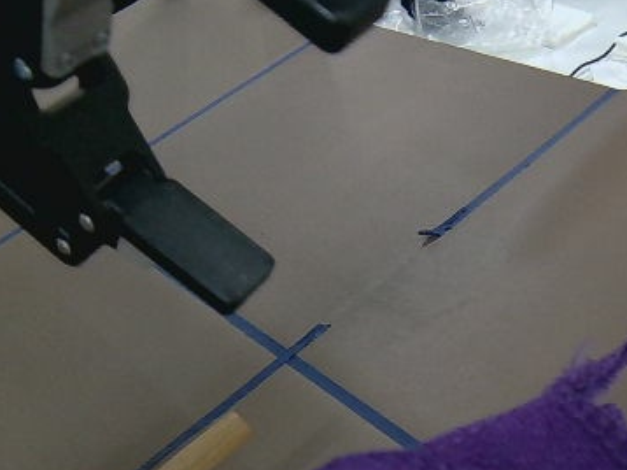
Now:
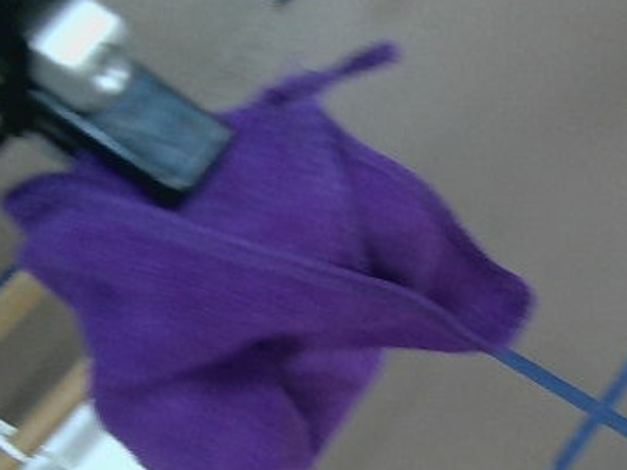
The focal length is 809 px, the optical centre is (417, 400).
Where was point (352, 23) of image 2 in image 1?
[504, 262]
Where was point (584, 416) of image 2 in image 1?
out of view
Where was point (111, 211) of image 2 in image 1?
moved
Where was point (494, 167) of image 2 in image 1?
out of view
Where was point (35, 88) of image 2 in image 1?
moved
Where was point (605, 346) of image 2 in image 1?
out of view
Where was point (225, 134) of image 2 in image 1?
moved
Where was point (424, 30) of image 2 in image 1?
[577, 272]
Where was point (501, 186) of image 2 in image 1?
out of view
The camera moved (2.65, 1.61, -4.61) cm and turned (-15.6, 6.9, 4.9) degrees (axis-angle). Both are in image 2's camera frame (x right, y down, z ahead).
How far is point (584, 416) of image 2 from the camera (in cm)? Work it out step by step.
In image 1: out of view, so can't triangulate
Depth ≈ 46.2 cm
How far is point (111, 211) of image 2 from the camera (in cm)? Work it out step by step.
In image 1: it moved, so can't triangulate
Depth ≈ 21.2 cm
